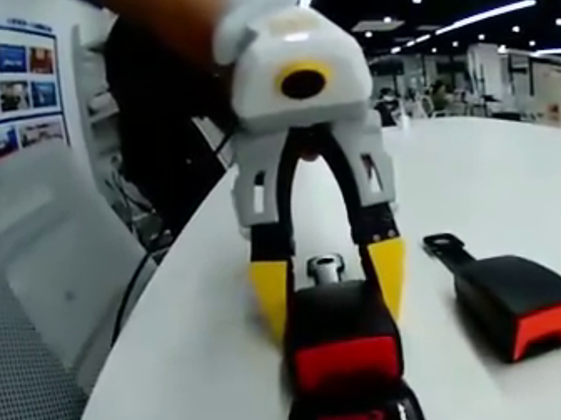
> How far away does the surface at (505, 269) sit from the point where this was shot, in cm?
15.9
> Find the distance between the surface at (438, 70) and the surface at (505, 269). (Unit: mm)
6442
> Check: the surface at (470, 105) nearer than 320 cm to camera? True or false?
False.
